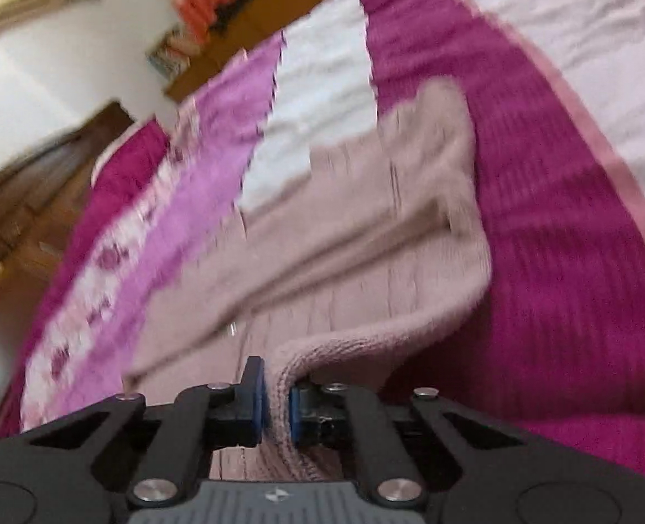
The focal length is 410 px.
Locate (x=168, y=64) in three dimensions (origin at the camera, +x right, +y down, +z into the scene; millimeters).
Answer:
(-1073, -1432, 2580)

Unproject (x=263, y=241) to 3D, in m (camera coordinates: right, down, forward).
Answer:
(-0.065, -0.023, 0.454)

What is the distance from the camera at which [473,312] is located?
0.201 m

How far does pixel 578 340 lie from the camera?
6.00 inches

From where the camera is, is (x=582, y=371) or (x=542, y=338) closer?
(x=582, y=371)

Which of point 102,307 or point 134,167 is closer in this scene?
point 102,307

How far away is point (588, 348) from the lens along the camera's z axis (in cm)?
14.8

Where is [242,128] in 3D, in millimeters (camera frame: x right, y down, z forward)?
(-188, -321, 943)

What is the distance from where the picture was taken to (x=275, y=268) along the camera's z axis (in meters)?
0.360

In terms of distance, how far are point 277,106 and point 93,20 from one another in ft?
8.268

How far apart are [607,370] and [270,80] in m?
1.022

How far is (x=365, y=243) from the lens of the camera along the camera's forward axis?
11.41 inches

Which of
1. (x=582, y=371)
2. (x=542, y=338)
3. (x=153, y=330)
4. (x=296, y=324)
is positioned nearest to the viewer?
(x=582, y=371)

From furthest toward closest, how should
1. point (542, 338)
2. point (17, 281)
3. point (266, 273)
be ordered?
point (17, 281) > point (266, 273) > point (542, 338)

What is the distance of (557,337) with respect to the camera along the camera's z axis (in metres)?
0.161

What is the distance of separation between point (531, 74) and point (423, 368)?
0.248 meters

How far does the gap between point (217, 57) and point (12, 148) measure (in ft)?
4.581

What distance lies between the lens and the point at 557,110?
0.772 feet

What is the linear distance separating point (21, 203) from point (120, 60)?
149.9cm

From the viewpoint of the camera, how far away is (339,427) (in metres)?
0.089

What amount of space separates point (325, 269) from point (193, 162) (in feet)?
3.431

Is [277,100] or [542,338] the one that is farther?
[277,100]

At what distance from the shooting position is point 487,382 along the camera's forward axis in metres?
0.175
